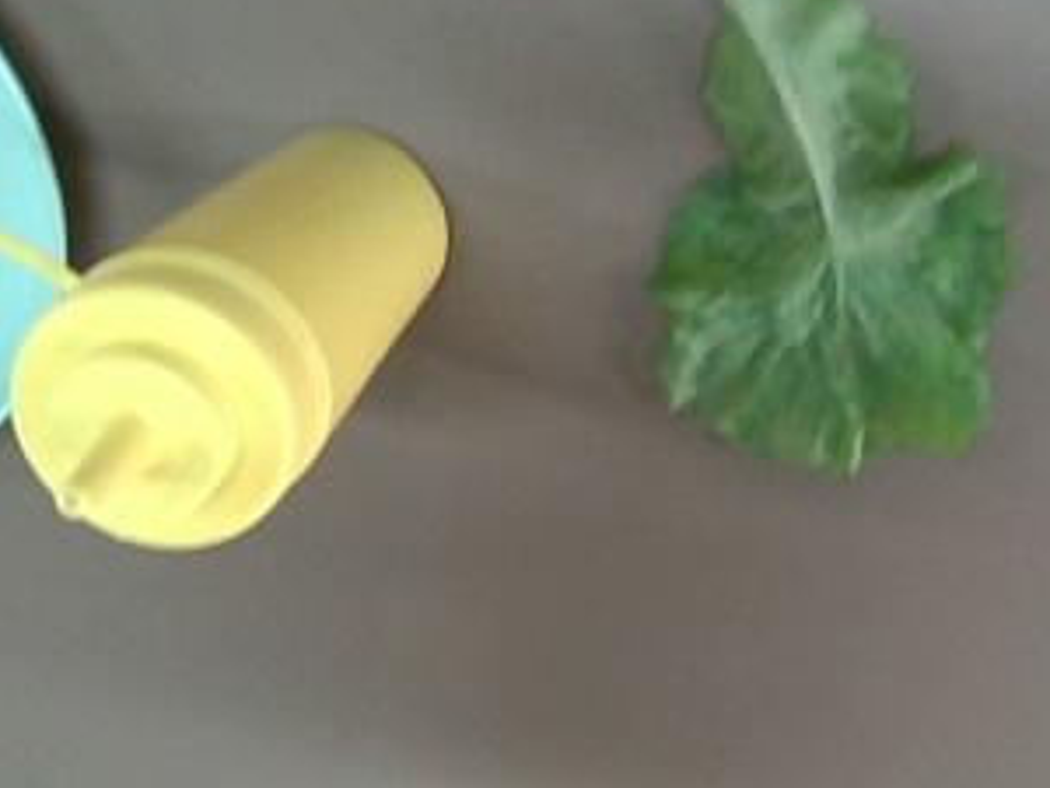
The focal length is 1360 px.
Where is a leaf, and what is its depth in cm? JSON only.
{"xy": [838, 267], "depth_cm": 42.5}
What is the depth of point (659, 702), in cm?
51.5
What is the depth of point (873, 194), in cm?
41.6
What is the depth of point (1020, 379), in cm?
46.0
